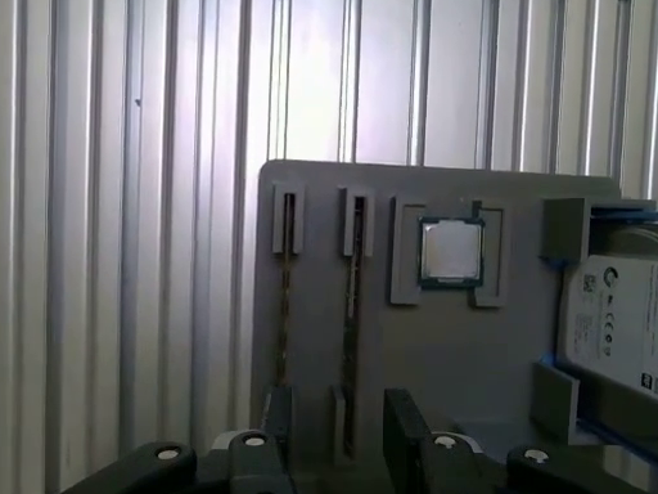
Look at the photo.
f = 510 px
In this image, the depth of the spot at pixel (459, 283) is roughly 0.278 metres.
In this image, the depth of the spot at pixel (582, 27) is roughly 0.295 metres.
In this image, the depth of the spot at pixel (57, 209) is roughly 0.269 metres.
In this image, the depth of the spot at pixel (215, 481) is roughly 0.103 metres.
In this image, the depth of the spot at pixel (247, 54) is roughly 0.276 metres.
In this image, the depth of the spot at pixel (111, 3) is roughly 0.267 metres.
